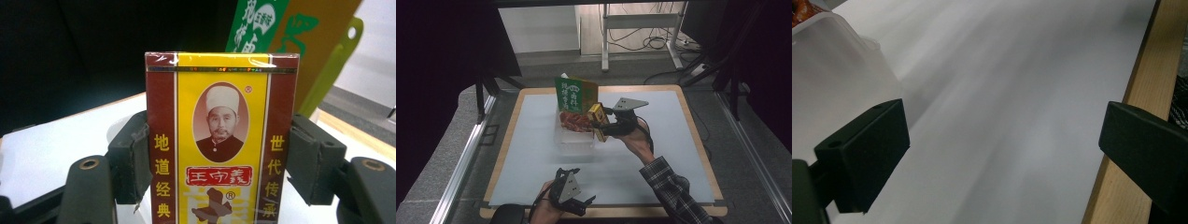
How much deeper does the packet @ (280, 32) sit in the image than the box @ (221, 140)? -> 2.7 in
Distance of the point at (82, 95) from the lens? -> 45.2 in
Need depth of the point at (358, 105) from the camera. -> 57.8 in
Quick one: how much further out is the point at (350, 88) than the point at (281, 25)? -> 52.4 in
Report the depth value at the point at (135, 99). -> 18.0 in
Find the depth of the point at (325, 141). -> 2.7 in
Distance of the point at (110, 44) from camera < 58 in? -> yep
